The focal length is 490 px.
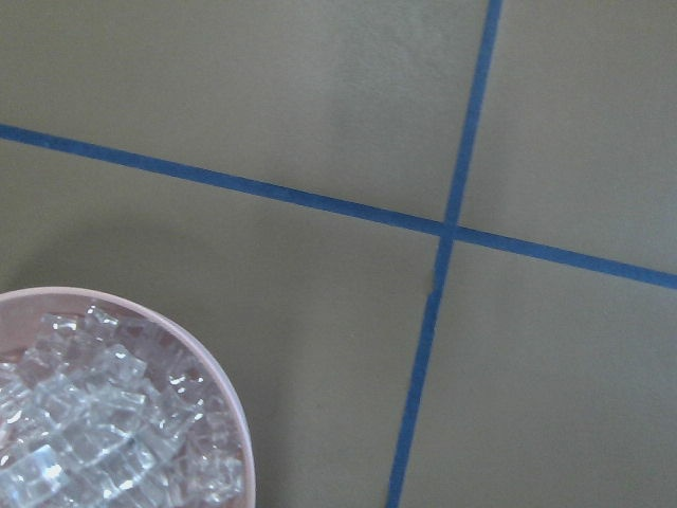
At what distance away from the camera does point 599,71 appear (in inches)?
13.96

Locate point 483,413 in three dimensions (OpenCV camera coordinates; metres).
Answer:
(0.101, 0.113, 0.342)

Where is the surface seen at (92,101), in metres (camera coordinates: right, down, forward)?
(-0.177, -0.108, 0.349)

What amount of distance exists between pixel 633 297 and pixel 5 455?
416mm

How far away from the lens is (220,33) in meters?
0.353

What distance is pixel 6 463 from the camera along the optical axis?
0.280 metres

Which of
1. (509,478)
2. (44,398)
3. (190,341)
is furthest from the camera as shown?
(509,478)

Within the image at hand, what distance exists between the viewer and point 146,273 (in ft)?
1.127

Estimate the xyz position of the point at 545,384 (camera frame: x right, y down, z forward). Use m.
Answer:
(0.144, 0.093, 0.344)

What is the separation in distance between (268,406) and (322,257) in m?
0.110

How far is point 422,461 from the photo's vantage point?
1.116ft

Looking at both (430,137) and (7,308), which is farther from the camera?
(430,137)

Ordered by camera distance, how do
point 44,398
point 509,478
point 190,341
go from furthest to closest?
1. point 509,478
2. point 44,398
3. point 190,341

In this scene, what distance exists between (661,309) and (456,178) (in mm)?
173

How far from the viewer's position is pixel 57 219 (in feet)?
1.131

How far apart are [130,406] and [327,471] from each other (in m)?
0.141

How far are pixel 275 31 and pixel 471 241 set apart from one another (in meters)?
0.207

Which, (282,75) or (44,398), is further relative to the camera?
(282,75)

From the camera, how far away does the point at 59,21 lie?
0.352 m

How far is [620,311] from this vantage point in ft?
1.138

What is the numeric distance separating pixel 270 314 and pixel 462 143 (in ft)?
0.603

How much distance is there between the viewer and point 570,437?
342 mm
